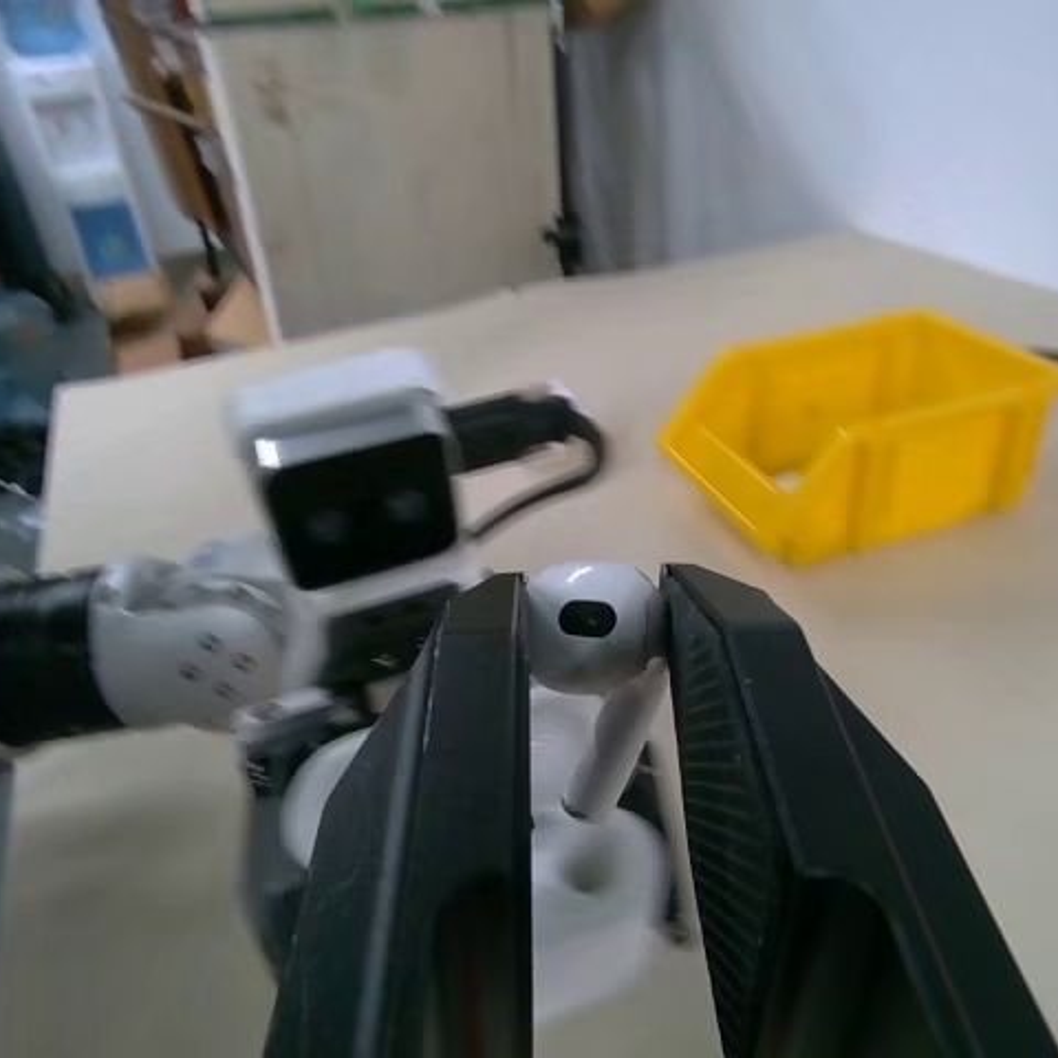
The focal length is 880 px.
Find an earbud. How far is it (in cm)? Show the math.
Location: (596, 611)
Opposite edges: (595, 563), (595, 693)
Size in the image = 693 - 563 = 130 px
True size ≈ 1.5 cm
Depth = focal length * true size / size in the image = 880 * 1.5 / 130 = 10.2 cm
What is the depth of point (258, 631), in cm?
26.1
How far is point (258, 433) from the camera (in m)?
0.182
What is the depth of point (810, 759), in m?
0.065
